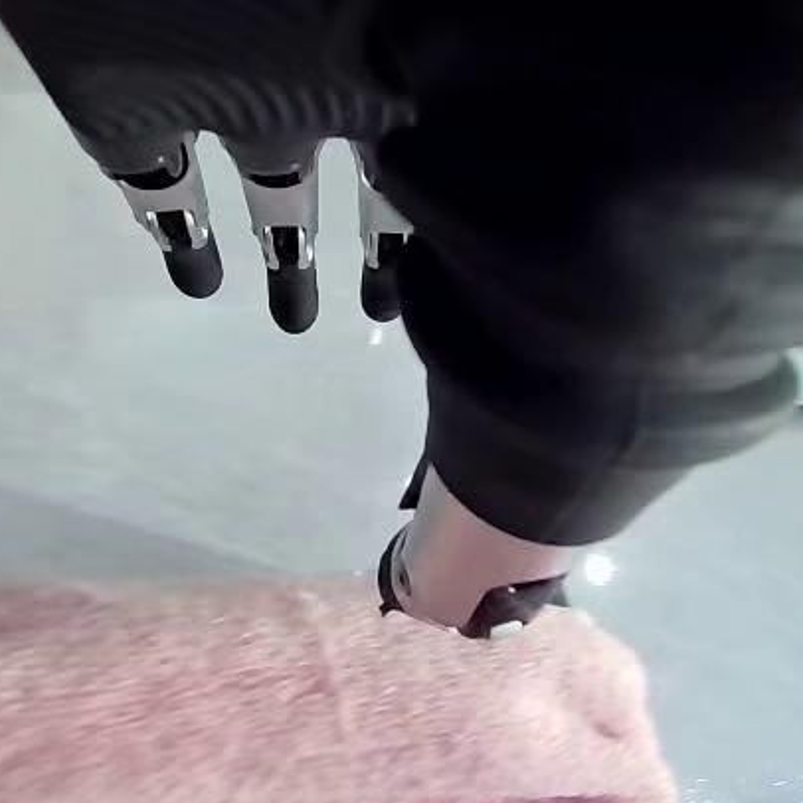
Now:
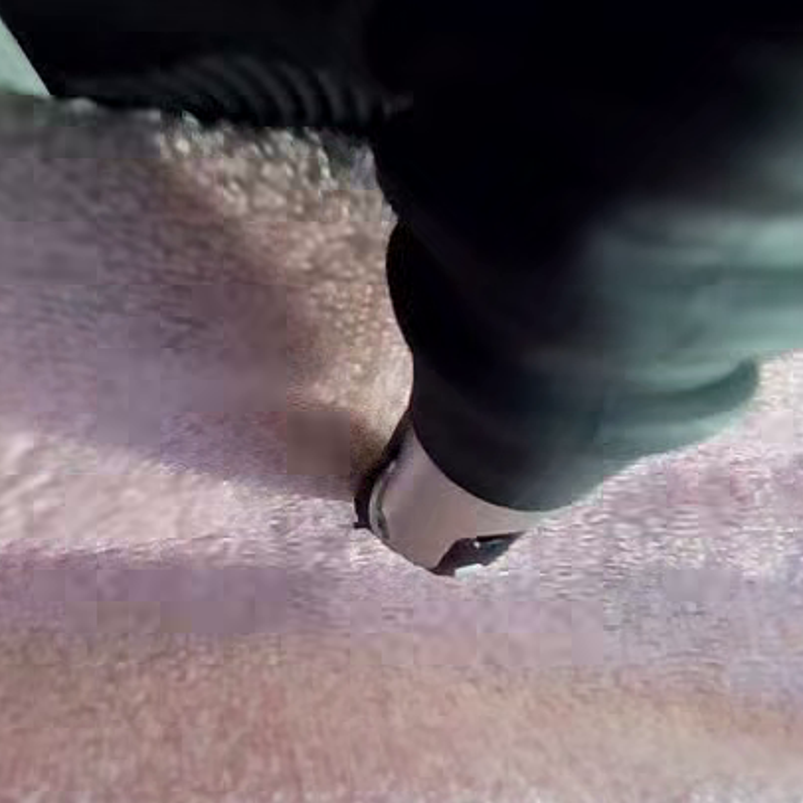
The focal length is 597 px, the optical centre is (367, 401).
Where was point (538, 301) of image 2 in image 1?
on the gripper
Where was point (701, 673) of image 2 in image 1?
out of view
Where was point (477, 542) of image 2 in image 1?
on the gripper
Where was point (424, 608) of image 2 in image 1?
out of view
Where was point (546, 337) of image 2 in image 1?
on the gripper
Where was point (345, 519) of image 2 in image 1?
out of view
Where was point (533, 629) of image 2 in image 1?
out of view
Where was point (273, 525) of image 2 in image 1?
out of view
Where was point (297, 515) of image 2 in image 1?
out of view
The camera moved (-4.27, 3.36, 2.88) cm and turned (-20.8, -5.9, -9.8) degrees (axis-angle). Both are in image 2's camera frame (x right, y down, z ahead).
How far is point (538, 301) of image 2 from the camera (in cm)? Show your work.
Same point in image 1: it moves with the camera, so can't triangulate
Depth ≈ 6.3 cm
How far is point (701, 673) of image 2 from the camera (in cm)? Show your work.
Same point in image 1: out of view, so can't triangulate
Depth ≈ 12.8 cm
